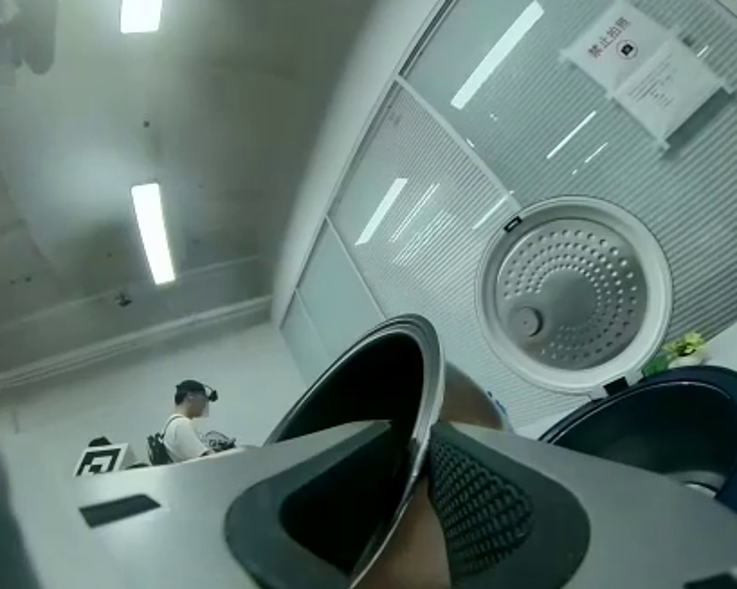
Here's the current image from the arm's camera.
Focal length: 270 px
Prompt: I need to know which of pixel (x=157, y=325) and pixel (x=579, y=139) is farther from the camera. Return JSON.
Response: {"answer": "pixel (x=157, y=325)"}

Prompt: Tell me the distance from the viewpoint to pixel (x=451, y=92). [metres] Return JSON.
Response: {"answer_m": 1.02}

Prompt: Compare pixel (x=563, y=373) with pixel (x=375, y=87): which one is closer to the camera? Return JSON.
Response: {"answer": "pixel (x=563, y=373)"}

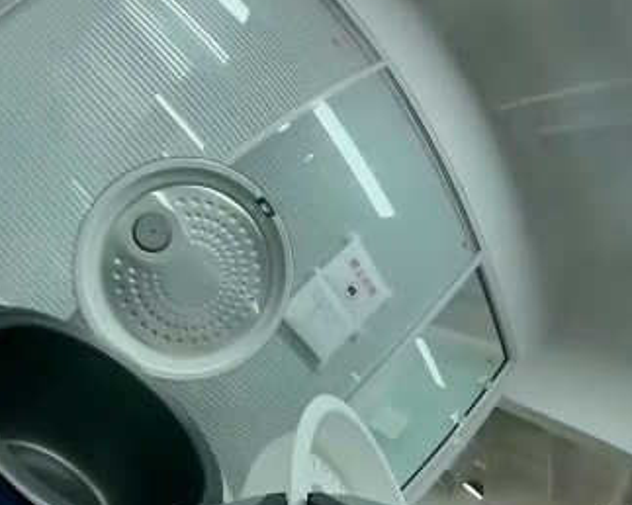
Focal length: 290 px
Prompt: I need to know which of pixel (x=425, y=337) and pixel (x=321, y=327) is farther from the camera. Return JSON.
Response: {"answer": "pixel (x=425, y=337)"}

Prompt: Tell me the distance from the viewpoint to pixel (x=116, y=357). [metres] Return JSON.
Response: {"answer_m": 0.27}

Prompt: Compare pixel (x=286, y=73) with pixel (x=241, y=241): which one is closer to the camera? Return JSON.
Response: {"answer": "pixel (x=241, y=241)"}

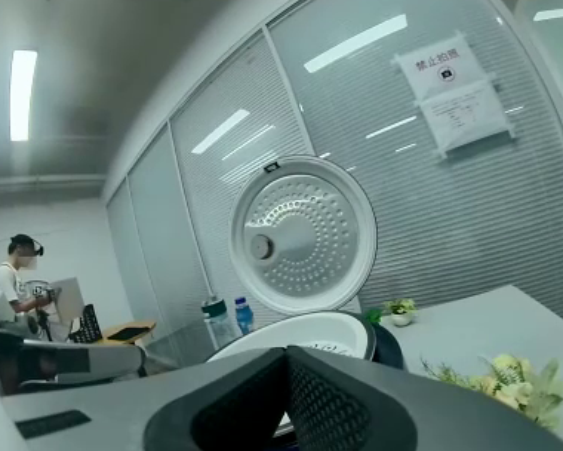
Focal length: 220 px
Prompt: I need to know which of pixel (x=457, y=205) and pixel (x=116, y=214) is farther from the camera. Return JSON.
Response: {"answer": "pixel (x=116, y=214)"}

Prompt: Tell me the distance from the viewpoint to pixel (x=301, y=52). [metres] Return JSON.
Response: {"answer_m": 1.05}

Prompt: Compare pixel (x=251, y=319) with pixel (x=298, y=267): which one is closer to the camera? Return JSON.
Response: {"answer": "pixel (x=298, y=267)"}

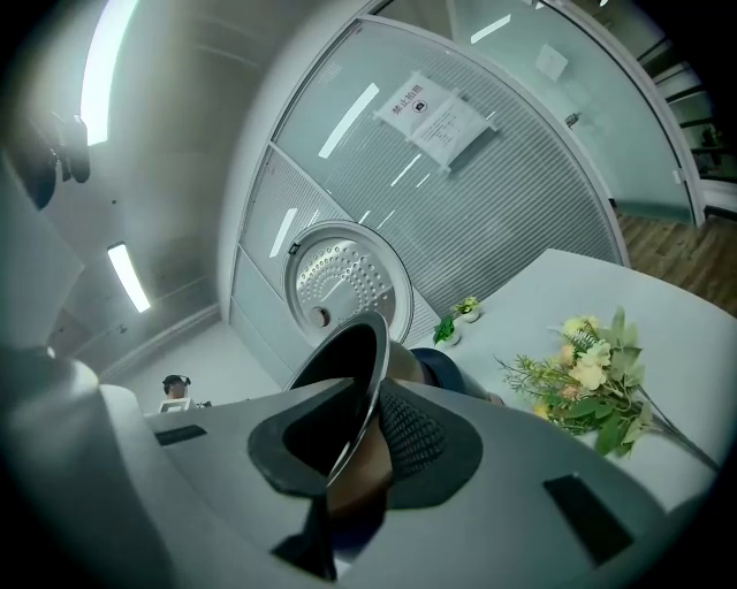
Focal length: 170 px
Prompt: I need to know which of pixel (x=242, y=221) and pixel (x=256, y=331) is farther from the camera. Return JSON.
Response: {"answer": "pixel (x=256, y=331)"}

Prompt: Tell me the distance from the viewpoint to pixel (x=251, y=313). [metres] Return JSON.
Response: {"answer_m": 2.13}

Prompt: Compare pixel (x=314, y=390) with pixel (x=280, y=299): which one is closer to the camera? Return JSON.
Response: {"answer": "pixel (x=314, y=390)"}

